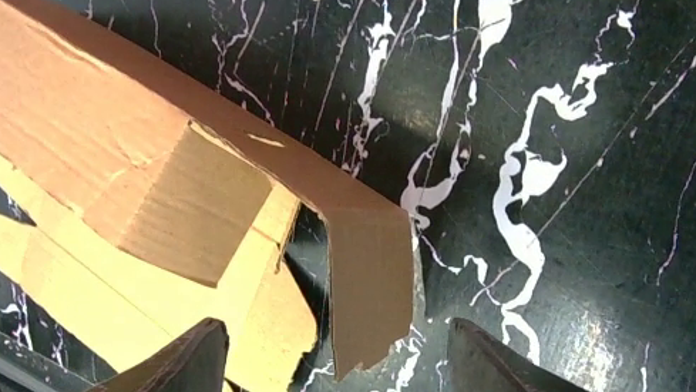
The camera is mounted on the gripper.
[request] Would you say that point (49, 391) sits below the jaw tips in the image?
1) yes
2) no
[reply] 1
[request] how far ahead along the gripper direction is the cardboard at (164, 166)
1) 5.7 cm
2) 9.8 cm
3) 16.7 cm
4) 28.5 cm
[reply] 1
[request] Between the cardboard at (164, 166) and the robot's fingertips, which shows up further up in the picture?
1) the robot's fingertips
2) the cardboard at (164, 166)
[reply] 2
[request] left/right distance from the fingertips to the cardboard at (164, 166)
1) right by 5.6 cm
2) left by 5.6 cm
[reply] 2
